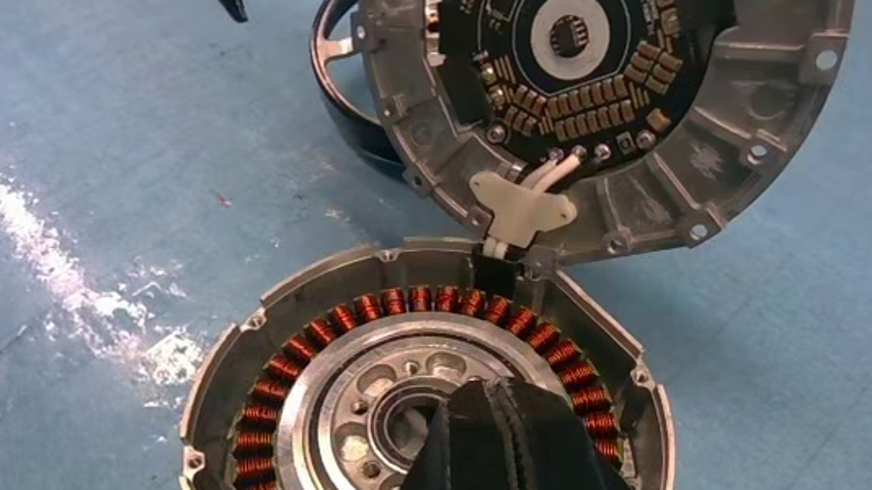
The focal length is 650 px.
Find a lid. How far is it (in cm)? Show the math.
Position in the image: (591, 95)
Edges: (378, 100), (823, 100)
Apparent size = 823 - 378 = 445 px
Physical size ~ 9.2 cm
Distance = focal length * physical size / apparent size = 650 * 9.2 / 445 = 13.4 cm
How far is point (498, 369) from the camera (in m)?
0.142
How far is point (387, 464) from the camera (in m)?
0.130
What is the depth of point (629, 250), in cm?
14.1
